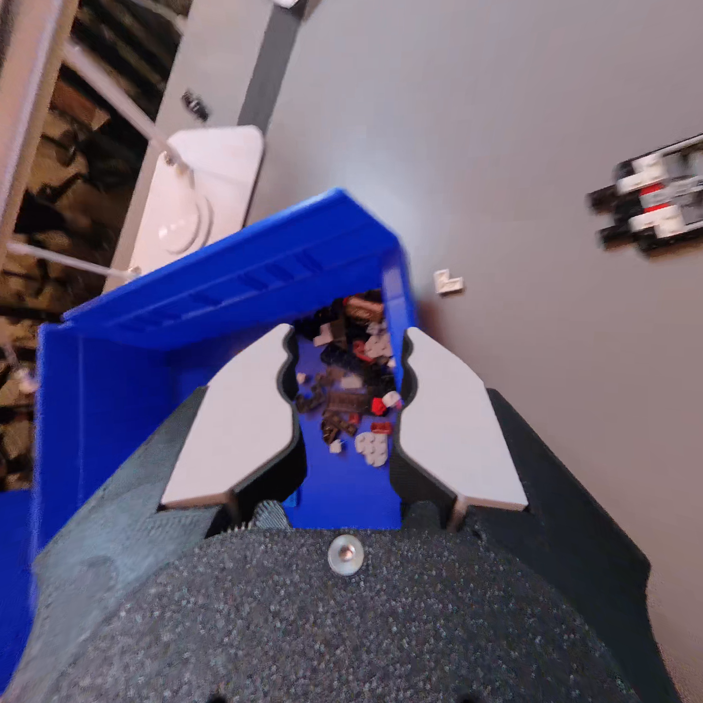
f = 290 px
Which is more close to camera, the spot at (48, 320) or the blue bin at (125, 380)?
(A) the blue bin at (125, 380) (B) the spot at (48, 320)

(A)

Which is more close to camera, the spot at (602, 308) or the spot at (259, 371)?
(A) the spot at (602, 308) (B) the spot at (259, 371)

(B)

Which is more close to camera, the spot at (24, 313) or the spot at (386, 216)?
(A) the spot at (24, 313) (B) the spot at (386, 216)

(B)

